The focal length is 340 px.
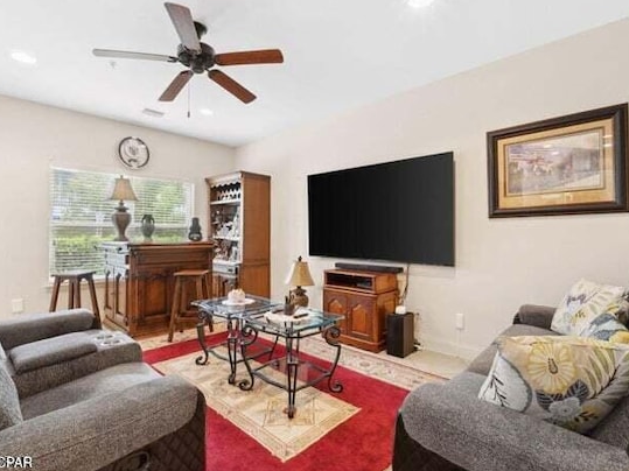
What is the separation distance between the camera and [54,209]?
403 centimetres

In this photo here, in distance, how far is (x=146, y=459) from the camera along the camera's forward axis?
1.11 meters

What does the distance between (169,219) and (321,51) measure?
3393 mm

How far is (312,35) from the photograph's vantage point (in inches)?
98.1

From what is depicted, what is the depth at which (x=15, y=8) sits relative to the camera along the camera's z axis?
2.23m

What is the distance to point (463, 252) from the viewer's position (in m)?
3.06

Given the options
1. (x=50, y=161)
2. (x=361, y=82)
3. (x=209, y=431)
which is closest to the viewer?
(x=209, y=431)

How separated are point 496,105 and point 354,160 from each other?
60.2 inches

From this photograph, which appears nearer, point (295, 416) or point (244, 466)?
point (244, 466)

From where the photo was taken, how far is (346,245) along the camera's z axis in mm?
3893

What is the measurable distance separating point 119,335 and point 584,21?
145 inches

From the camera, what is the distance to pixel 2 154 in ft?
12.0

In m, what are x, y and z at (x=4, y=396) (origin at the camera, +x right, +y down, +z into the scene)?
(-0.96, 0.50, 1.07)

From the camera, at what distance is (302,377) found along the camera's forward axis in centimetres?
262

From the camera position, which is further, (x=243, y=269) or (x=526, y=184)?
(x=243, y=269)

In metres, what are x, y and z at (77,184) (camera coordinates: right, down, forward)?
(-2.90, -0.62, 4.20)

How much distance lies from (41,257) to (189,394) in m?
3.78

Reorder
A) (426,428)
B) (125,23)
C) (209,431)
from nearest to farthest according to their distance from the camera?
(426,428)
(209,431)
(125,23)

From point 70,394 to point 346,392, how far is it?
1.64 meters

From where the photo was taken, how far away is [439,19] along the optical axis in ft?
7.51

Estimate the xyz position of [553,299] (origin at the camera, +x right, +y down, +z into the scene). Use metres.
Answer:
(1.86, 0.49, 2.59)

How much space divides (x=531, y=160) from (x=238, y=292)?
2624 millimetres

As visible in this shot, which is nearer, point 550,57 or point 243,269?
point 550,57
